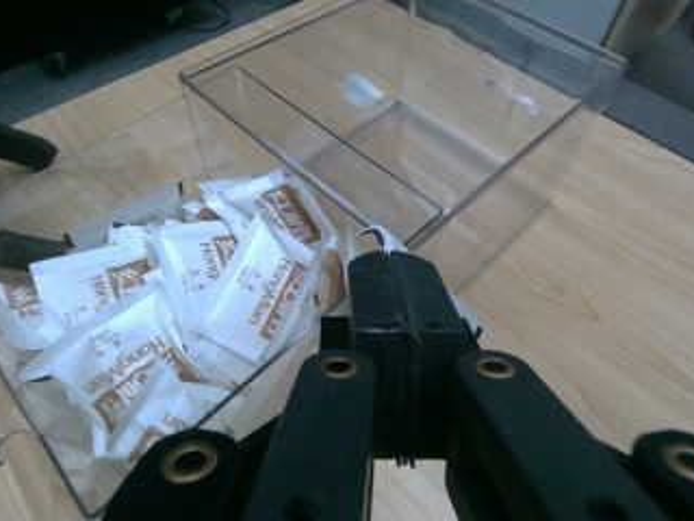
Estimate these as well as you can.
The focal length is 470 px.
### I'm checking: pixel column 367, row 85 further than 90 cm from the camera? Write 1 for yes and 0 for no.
0

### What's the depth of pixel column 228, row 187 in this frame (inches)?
It's about 10.6 in away.

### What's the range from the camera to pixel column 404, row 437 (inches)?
3.3 in from the camera.

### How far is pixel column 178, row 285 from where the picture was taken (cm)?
Its depth is about 21.9 cm.

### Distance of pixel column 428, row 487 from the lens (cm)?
That's 23.3 cm.

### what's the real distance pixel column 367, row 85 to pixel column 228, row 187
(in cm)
Close to 15.9 cm.

